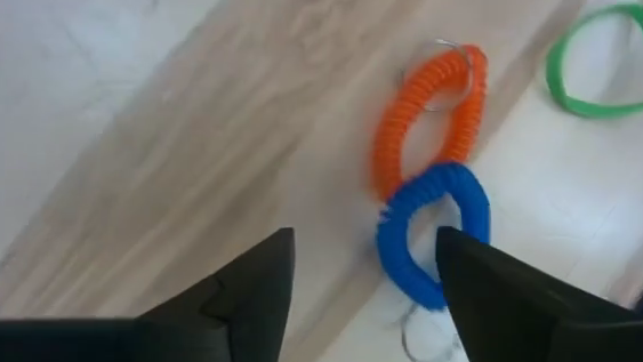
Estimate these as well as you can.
Prompt: Please give distance of the spot at pixel x=337, y=147 from the spot at pixel x=460, y=326. Give it in centimetres. Write numbers in words.
Response: Seven centimetres

Prompt: Say whether the spot at pixel x=330, y=75 is located less than 8 centimetres from the camera that shot this.
Response: Nope

Prompt: Between the spot at pixel x=414, y=328 and the spot at pixel x=460, y=326, which is further from where the shot was taken?
Response: The spot at pixel x=414, y=328

Prompt: Looking at this photo, what's the depth of the spot at pixel x=337, y=147 in centimetres? Write numbers in words.
Response: Thirteen centimetres

Prompt: whats closer to the camera the spot at pixel x=450, y=262 or the spot at pixel x=310, y=16
Response: The spot at pixel x=450, y=262

Prompt: How far back from the lens is the spot at pixel x=330, y=18 in centimetres? Write numbers in words.
Response: Twelve centimetres

Prompt: How far is the spot at pixel x=330, y=18 located from the spot at pixel x=450, y=262 in centimetres? Write numbers in words.
Response: Nine centimetres

